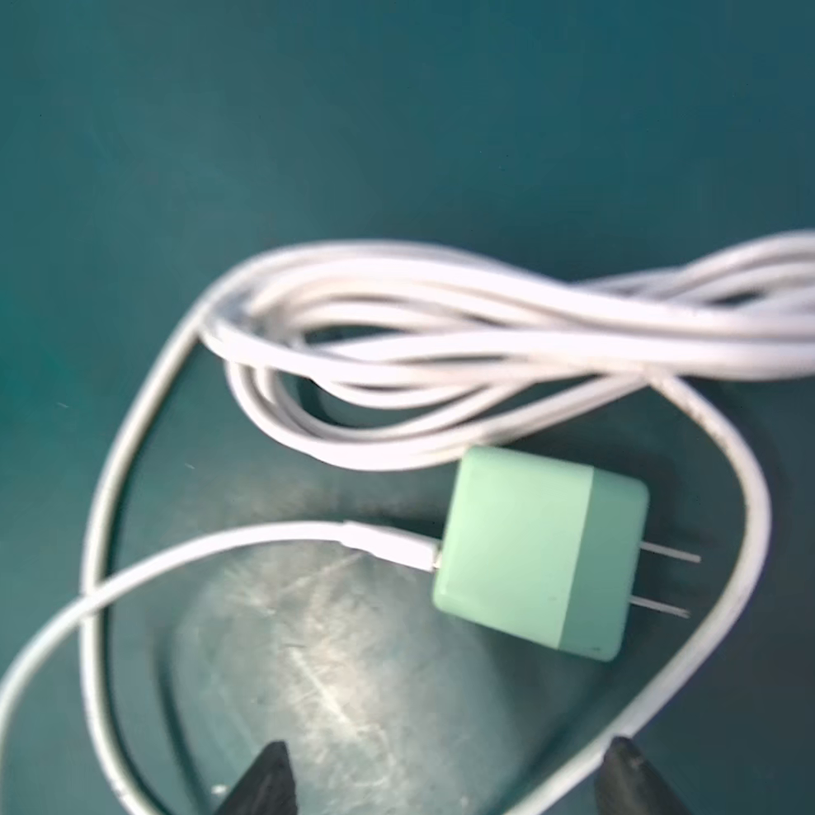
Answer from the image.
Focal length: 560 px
Query: How far in the gripper's pointing direction does the pale green charger block lie beyond the fingertips?
Result: 1.9 inches
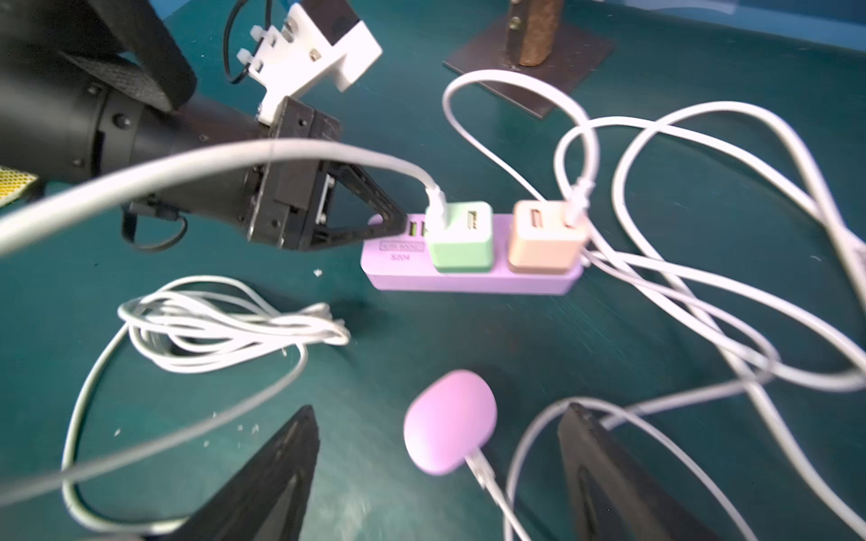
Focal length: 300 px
Query: How far in the gripper's pointing direction does the metal base plate at [582, 49] lie beyond the fingertips?
Result: 14.5 inches
